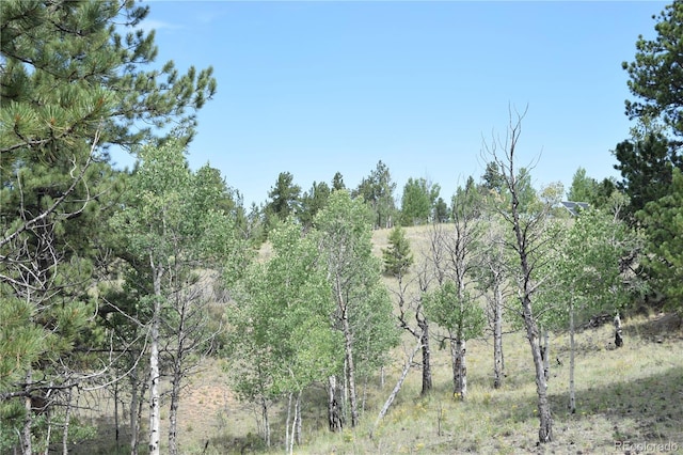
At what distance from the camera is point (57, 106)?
4445 mm

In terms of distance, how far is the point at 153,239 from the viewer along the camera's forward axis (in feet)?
53.4

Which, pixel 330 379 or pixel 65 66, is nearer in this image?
pixel 65 66

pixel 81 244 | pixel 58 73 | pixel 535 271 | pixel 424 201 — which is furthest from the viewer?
pixel 424 201

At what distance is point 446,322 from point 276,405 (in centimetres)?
1488

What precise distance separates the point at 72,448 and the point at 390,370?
21110 millimetres

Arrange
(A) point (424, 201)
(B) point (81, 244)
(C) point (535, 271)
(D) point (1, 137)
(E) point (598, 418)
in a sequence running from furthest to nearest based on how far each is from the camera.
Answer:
(A) point (424, 201) > (C) point (535, 271) > (E) point (598, 418) > (B) point (81, 244) > (D) point (1, 137)

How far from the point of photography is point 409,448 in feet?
52.8

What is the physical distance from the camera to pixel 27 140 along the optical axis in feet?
14.5

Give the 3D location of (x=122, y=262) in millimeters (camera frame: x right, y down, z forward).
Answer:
(-8550, 1352, 18906)

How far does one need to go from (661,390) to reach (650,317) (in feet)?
42.2

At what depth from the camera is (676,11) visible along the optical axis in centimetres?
1700

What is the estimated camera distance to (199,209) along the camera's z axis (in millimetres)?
17219

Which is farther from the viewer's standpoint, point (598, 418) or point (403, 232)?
point (403, 232)

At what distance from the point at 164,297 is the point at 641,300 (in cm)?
2800

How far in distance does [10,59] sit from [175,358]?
14.5 metres

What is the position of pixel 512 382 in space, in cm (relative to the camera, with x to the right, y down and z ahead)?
(902, 818, 2553)

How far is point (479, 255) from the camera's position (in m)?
25.2

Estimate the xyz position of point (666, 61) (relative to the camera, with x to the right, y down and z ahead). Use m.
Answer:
(11.44, -5.84, 17.08)

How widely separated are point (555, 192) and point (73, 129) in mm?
18602

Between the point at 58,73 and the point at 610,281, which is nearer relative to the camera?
the point at 58,73

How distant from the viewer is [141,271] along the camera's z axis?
59.5 feet

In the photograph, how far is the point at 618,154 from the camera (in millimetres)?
21922
